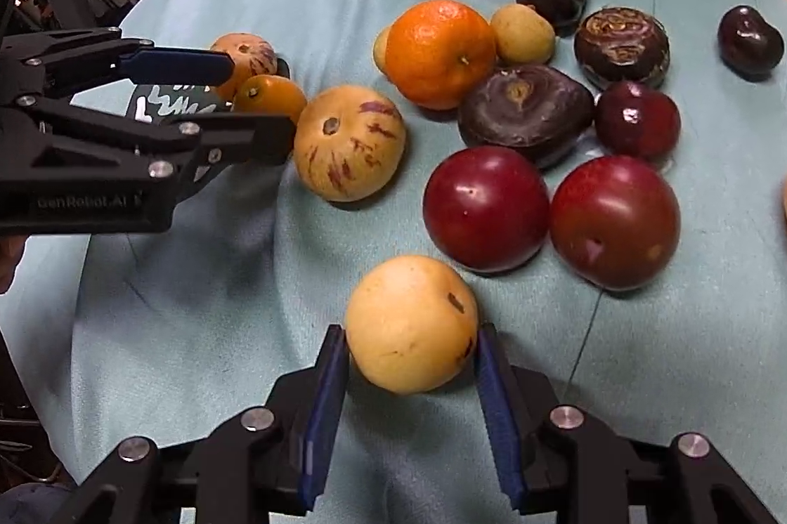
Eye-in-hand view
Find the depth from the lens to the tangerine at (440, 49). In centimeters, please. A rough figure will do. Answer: ~15 cm
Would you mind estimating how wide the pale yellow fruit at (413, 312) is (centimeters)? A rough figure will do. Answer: ~4 cm
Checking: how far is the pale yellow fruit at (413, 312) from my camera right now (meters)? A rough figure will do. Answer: ~0.11 m
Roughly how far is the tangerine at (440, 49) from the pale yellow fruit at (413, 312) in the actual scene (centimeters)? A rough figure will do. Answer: ~10 cm
